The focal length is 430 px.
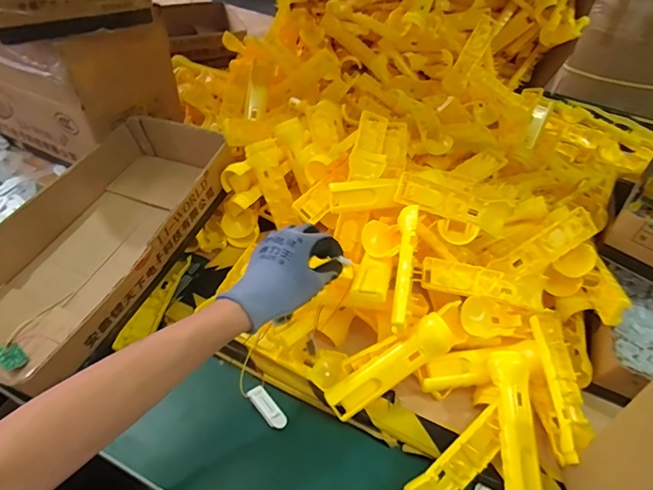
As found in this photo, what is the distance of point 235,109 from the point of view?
2.766 ft

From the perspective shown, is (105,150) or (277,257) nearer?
(277,257)

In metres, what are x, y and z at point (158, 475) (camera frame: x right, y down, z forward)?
(-0.183, 0.250, 0.466)

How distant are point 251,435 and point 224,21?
3.681 ft

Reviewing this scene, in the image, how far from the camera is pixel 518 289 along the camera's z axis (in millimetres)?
549

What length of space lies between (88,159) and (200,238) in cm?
21.4

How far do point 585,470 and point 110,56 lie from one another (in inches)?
31.43

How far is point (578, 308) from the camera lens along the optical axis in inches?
22.37

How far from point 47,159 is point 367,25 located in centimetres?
69.6

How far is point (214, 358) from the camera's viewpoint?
0.556 m

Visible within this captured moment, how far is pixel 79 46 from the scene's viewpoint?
60.5 centimetres

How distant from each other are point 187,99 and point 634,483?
900 mm

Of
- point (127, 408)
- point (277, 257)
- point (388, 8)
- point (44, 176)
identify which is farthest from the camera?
point (388, 8)

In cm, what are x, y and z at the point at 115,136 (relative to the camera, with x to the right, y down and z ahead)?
(-34.9, -17.9, 71.1)

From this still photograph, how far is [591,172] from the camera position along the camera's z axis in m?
0.826

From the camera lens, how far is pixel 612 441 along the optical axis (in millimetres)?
397

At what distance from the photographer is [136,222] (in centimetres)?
66.7

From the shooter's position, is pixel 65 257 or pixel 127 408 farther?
pixel 65 257

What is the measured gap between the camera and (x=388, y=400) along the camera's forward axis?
52.0 centimetres

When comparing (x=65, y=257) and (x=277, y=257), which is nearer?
(x=277, y=257)

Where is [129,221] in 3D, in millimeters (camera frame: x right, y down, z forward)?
(-304, -36, 662)

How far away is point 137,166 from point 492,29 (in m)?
0.753

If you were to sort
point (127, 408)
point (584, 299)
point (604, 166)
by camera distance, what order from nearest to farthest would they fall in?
point (127, 408) → point (584, 299) → point (604, 166)
